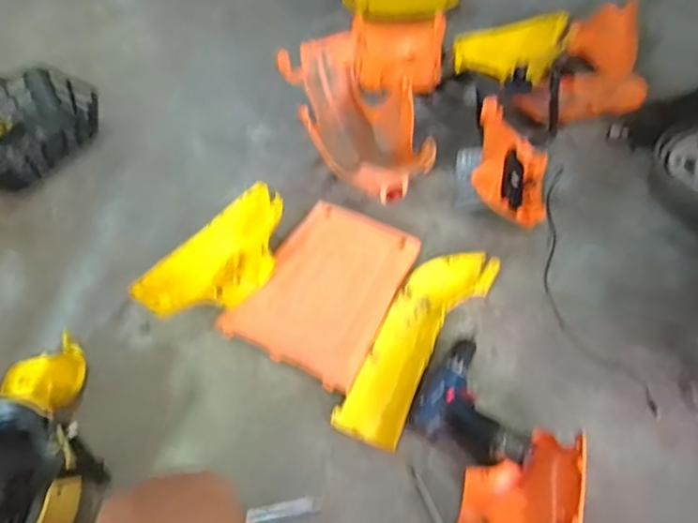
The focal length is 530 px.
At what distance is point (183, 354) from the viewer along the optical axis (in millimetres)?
930

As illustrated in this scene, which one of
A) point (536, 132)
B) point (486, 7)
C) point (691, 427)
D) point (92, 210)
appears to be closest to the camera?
point (691, 427)

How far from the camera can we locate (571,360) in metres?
0.892

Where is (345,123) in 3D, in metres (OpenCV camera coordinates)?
(-0.008, -0.320, 1.217)

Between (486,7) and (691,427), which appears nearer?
(691,427)

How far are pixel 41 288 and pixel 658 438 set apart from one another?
1.131 m

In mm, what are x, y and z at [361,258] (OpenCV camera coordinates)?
(24, -6, 999)

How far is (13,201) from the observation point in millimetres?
1162

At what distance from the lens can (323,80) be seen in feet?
3.968

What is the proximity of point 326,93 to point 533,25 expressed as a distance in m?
0.541

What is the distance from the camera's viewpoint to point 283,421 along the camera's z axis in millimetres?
862

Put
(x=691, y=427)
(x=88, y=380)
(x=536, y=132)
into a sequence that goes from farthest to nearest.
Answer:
(x=536, y=132) > (x=88, y=380) > (x=691, y=427)

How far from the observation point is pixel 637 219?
3.326ft

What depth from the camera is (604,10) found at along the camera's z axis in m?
1.388

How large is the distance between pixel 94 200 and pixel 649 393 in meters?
1.124

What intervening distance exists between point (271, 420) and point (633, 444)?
0.558 metres

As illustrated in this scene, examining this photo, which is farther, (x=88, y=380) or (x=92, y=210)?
(x=92, y=210)

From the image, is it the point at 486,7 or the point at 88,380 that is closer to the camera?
the point at 88,380

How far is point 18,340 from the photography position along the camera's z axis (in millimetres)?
999

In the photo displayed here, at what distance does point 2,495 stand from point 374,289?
65.3cm

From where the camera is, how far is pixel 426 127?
4.188 feet

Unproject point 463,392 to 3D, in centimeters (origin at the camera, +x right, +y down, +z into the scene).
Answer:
(18.0, 20.5, 82.3)

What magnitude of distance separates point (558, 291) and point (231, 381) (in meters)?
0.607
